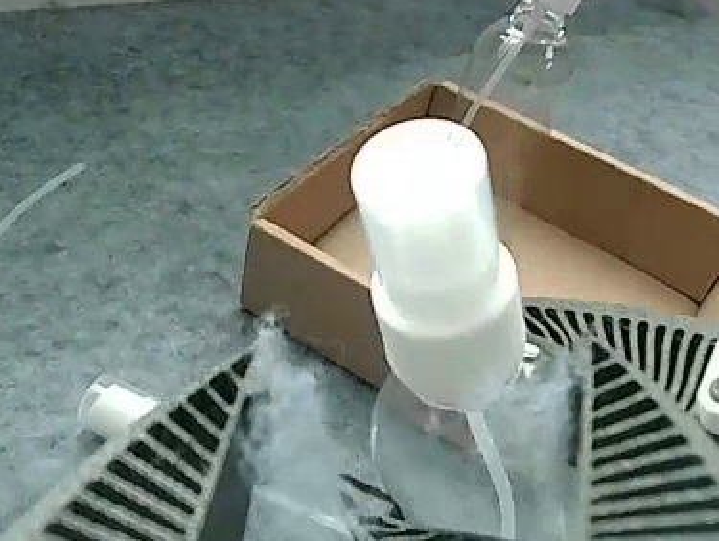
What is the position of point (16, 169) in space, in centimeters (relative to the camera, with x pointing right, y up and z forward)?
(-14.4, 4.2, 35.6)

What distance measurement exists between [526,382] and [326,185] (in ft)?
0.717

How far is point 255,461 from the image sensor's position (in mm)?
115

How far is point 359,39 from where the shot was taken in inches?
20.34

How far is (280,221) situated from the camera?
322 mm

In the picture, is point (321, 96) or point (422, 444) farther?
point (321, 96)

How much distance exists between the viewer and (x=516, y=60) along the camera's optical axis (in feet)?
1.107

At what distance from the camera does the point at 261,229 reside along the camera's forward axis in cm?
29.7

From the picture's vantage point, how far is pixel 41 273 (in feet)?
1.034

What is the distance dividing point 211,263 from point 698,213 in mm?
202

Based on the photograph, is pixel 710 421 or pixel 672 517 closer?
pixel 672 517

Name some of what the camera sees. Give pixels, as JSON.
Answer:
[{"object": "clear bottle", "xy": [422, 455]}]

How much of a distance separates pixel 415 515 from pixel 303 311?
161 mm

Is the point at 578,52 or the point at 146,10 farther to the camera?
the point at 578,52

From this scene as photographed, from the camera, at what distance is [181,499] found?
98 millimetres

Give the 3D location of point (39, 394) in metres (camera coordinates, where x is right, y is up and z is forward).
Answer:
(-0.103, -0.040, 0.276)

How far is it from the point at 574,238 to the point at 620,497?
12.53 inches

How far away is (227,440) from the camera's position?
110 millimetres
